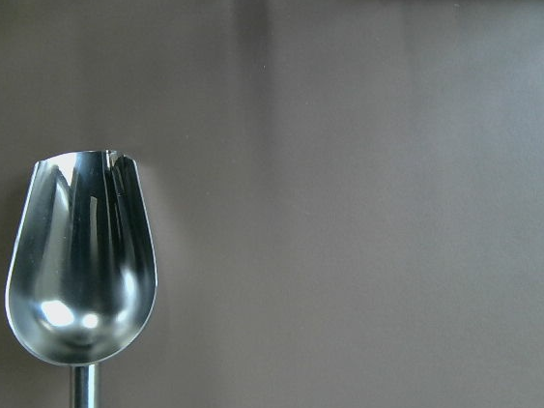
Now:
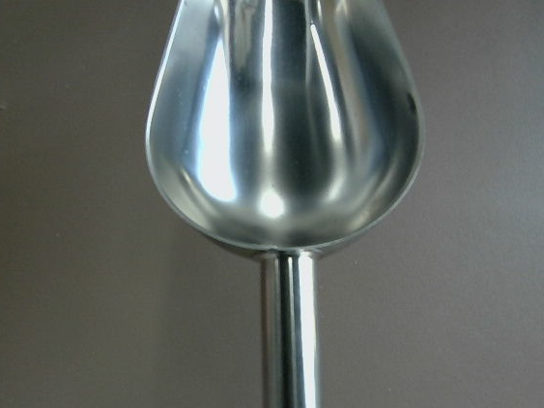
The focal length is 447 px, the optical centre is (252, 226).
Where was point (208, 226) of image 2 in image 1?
moved
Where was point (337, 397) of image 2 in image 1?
out of view
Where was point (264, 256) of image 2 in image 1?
on the gripper
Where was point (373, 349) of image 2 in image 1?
out of view
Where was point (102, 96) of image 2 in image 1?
out of view
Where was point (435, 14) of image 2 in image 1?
[157, 114]
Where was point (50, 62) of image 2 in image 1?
out of view
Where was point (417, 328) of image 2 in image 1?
[159, 404]
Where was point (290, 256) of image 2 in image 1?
moved
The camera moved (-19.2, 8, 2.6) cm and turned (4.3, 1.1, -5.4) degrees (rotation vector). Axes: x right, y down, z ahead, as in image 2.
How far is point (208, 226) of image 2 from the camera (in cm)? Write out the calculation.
Match in image 1: it moved, so can't triangulate
Depth ≈ 14.0 cm
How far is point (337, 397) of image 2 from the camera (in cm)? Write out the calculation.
Match in image 1: out of view, so can't triangulate
Depth ≈ 28.0 cm
